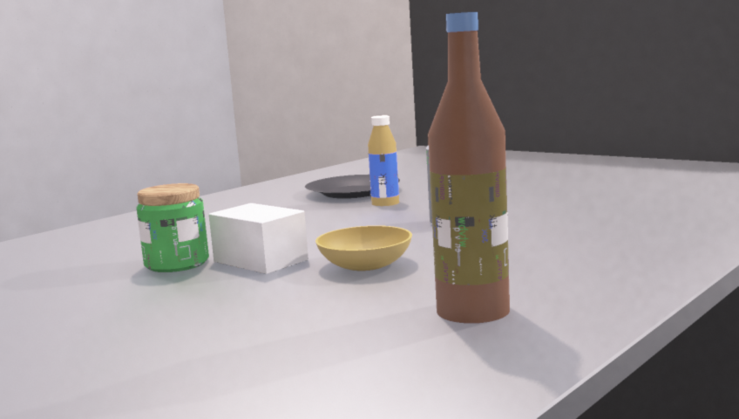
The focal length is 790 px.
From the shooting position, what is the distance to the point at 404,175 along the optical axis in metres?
1.644

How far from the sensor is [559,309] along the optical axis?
810mm

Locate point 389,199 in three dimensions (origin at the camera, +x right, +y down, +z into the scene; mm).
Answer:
(34, -17, 1354)

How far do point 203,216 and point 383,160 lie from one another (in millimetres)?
384

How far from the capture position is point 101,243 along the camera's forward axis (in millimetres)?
1218

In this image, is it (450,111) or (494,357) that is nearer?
(494,357)

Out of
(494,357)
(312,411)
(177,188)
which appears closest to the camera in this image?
(312,411)

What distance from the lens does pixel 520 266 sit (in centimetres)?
96.3

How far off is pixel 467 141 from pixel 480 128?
0.059ft

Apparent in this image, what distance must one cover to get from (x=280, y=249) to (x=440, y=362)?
37.1 cm

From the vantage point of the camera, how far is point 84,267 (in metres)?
1.089

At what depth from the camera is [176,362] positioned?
73.7 centimetres

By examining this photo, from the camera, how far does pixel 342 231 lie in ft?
3.464

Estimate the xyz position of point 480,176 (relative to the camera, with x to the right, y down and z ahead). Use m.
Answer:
(0.106, -0.031, 0.755)

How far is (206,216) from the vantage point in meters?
1.370

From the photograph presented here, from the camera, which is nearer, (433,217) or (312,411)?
(312,411)

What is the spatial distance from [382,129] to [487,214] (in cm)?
59.6

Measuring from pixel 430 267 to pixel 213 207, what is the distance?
588 mm

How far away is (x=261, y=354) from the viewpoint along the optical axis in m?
0.742

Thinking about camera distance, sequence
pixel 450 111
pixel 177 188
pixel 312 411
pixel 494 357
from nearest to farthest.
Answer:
pixel 312 411
pixel 494 357
pixel 450 111
pixel 177 188

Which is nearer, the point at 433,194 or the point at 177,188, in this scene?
the point at 433,194

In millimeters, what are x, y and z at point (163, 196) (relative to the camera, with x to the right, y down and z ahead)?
(-265, -16, 1014)

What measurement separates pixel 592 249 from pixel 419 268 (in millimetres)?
228
